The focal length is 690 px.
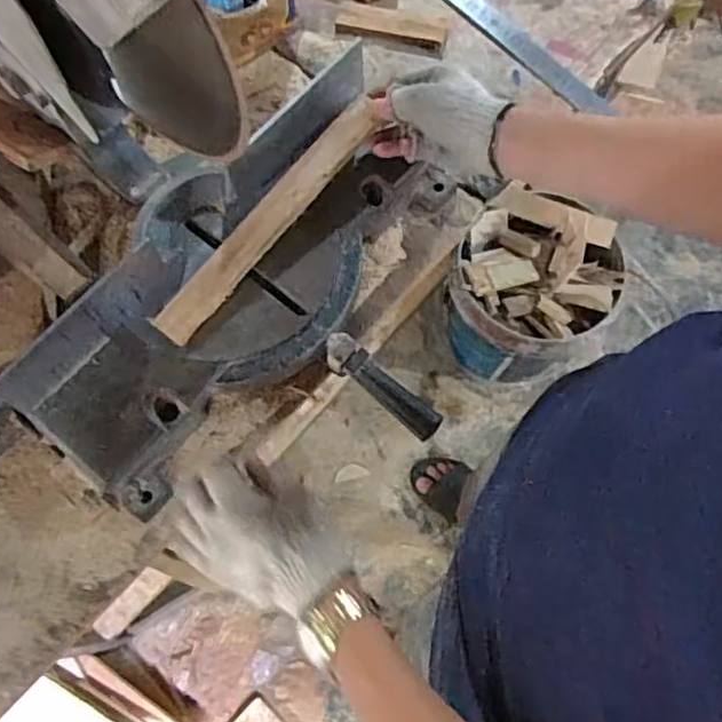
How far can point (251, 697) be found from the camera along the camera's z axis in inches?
47.41

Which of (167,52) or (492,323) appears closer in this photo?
(167,52)

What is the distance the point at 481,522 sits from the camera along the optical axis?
1.638 feet

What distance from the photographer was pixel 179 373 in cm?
59.1

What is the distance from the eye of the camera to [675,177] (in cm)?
47.1

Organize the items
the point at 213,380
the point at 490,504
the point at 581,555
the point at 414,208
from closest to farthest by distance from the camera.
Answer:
the point at 581,555, the point at 490,504, the point at 213,380, the point at 414,208

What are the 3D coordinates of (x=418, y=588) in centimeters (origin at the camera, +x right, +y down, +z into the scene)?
(10.6, 42.3, 128.5)

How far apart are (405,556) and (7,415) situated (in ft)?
2.851

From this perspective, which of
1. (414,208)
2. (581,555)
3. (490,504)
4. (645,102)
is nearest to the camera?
(581,555)

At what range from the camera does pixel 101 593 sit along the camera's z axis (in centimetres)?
58.9

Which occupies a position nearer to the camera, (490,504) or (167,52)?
(167,52)

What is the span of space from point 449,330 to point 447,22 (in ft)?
2.319

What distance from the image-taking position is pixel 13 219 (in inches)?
22.61

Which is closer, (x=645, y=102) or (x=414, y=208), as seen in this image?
(x=414, y=208)

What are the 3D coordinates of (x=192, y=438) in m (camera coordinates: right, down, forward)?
(-0.154, 0.071, 0.635)

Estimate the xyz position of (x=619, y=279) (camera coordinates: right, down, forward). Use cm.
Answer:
(42.6, -13.4, 114.5)

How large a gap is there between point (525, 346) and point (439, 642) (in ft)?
2.220

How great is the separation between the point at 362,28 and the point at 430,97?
0.252 m

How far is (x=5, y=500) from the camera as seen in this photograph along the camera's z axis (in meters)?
0.611

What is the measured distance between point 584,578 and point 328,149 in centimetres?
42.6

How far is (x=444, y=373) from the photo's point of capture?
139.8cm

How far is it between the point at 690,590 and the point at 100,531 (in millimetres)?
486

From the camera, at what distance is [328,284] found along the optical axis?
62.3 cm
